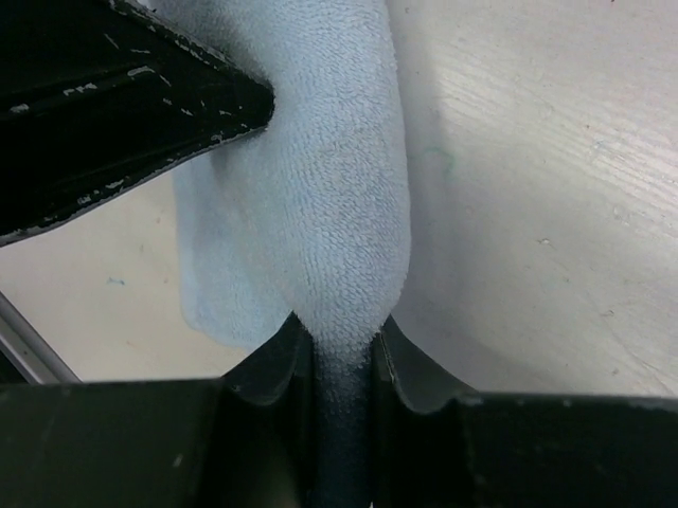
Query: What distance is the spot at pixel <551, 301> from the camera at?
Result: 14 cm.
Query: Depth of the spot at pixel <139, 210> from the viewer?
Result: 22 cm.
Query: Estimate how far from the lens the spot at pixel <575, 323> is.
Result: 14 cm.
